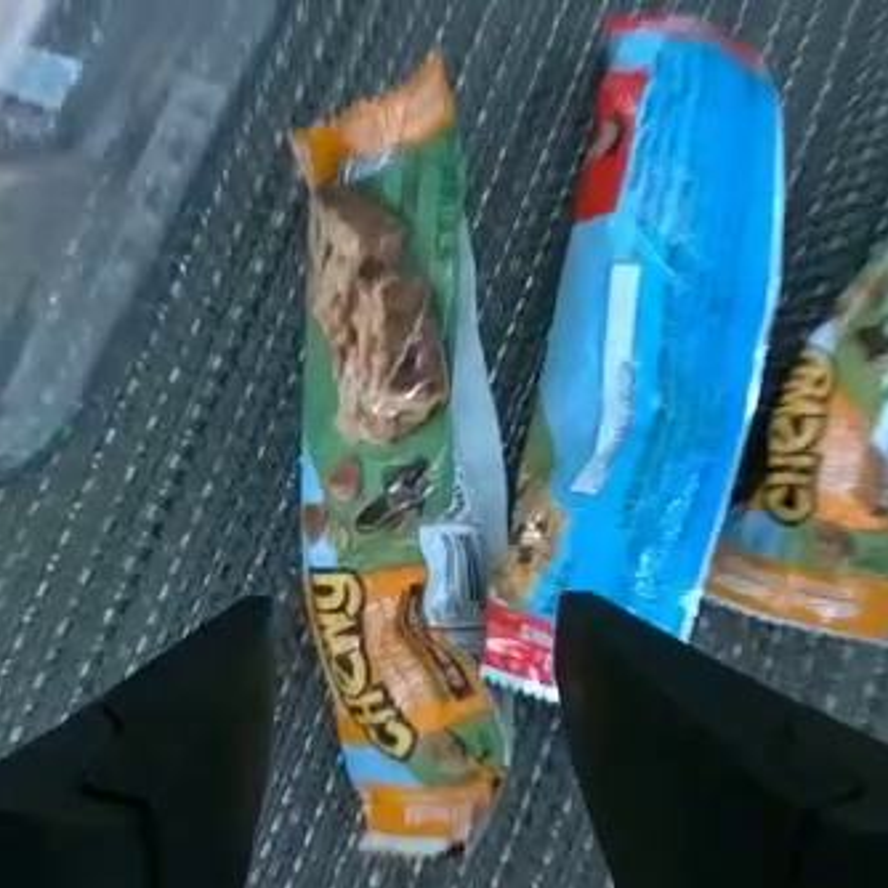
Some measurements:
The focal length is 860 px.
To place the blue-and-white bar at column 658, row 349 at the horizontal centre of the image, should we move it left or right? left
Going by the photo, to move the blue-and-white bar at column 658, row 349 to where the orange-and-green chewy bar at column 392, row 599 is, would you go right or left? left
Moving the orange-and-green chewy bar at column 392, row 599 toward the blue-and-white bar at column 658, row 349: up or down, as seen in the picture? up
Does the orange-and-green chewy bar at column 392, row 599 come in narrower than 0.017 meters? No
